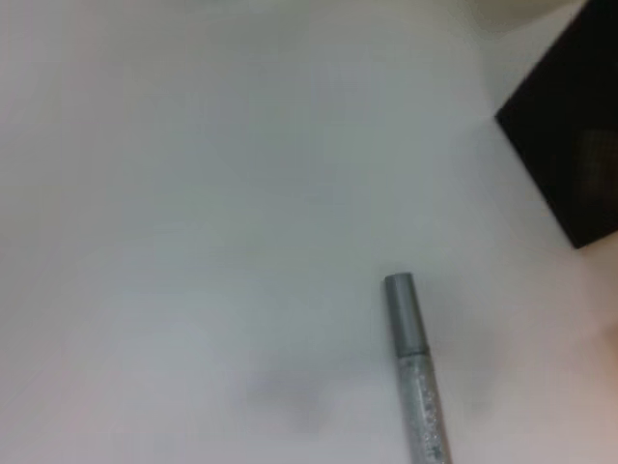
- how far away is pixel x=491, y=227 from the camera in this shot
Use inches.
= 10.3
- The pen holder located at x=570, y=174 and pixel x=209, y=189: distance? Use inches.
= 6.0
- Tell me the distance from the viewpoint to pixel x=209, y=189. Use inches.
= 10.1
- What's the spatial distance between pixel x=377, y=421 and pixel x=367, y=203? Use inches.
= 3.6
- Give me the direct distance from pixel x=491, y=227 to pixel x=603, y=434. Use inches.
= 3.8
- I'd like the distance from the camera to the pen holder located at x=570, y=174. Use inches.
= 9.5
